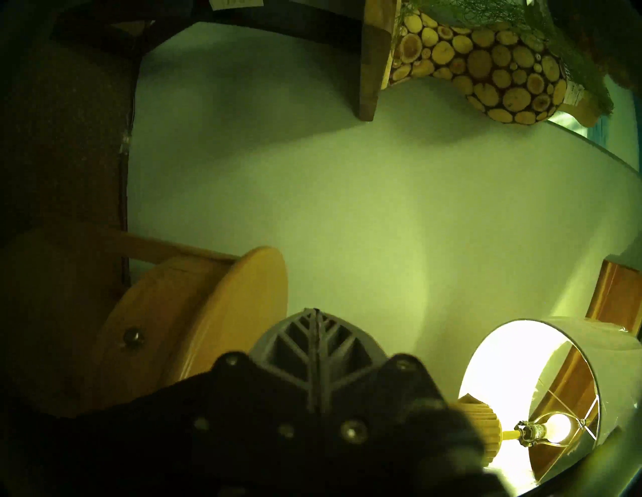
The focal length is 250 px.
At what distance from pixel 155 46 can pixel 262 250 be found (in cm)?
67.7

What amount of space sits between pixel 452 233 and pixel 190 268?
61.6cm

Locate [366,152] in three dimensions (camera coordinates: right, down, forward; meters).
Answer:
(0.122, -0.243, 0.614)

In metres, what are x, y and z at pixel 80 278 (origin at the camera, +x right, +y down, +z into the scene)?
(-0.591, 0.078, 0.504)

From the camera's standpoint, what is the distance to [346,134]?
2.004 ft

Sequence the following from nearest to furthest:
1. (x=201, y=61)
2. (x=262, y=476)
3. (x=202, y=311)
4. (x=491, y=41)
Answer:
(x=262, y=476) < (x=202, y=311) < (x=491, y=41) < (x=201, y=61)

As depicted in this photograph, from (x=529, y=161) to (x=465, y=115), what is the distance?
0.706ft

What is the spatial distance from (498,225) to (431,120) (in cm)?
33.1

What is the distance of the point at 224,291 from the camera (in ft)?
0.813

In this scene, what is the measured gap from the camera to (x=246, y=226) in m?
0.700

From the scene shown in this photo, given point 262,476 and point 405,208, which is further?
point 405,208

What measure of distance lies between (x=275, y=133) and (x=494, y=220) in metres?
0.631

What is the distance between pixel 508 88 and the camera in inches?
15.46

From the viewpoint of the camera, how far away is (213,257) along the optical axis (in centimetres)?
35.6

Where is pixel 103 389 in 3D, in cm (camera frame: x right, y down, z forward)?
(-21.6, 14.3, 19.5)

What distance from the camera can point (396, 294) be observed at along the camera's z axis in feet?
2.248

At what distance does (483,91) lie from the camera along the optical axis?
43.7 cm

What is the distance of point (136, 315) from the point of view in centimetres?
23.8

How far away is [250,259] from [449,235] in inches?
21.45

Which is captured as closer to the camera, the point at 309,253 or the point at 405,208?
the point at 405,208

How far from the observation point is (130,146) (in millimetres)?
695

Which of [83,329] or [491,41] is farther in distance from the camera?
[83,329]

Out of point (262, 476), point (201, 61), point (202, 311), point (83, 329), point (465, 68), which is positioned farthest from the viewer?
point (201, 61)
